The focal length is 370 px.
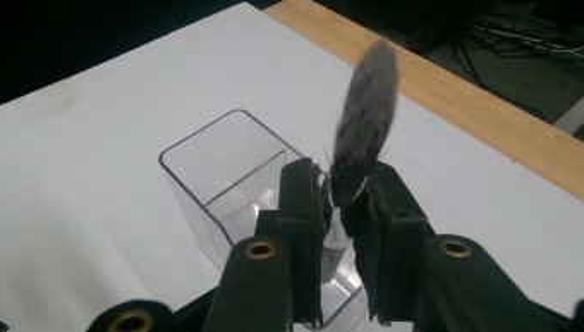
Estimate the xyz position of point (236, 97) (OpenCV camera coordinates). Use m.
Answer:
(-0.059, -0.073, 0.397)

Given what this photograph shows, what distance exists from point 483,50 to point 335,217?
5.722ft

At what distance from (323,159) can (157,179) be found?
0.149 meters

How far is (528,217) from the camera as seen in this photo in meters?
0.300

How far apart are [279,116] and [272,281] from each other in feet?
1.064

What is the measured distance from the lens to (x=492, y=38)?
1615mm

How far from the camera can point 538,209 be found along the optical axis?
1.000 feet

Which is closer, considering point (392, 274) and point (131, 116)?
point (392, 274)

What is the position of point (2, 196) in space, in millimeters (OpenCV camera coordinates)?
(-245, 26, 321)

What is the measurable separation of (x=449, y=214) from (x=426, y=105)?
15.4 cm

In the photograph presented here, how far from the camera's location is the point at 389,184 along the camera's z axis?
8.8 centimetres

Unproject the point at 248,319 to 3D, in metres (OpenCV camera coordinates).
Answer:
(-0.006, 0.022, 0.054)

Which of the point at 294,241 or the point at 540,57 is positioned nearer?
the point at 294,241

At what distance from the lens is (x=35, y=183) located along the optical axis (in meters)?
0.329

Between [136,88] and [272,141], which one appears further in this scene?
[136,88]

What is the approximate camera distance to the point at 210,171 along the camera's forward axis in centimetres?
24.3

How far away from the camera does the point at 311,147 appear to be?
352 millimetres

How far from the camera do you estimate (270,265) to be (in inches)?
2.61

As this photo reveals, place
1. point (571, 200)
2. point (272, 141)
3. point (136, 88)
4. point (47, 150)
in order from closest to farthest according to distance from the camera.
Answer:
point (272, 141) → point (571, 200) → point (47, 150) → point (136, 88)

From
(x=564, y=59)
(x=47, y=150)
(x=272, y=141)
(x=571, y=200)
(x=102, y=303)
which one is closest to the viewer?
(x=272, y=141)

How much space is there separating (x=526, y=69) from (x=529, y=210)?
146.3cm

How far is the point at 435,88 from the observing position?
0.430 m

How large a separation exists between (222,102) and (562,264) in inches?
13.06
